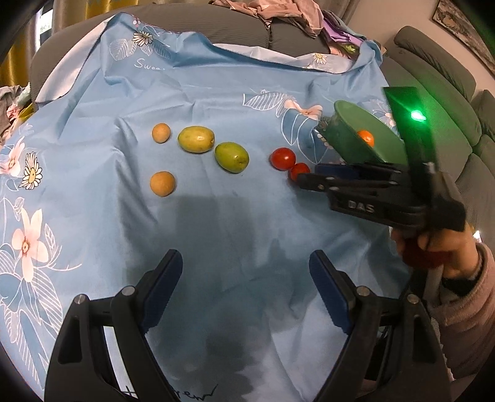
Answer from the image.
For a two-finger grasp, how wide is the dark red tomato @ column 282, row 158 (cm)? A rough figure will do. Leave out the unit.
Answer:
3
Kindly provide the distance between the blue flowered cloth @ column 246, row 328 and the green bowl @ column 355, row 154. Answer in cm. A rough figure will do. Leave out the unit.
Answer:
25
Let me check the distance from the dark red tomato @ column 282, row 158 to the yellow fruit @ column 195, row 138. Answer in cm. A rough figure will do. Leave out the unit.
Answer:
11
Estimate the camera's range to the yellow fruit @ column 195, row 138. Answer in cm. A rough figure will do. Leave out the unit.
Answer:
21
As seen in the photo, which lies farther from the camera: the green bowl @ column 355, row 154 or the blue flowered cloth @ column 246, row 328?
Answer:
green bowl
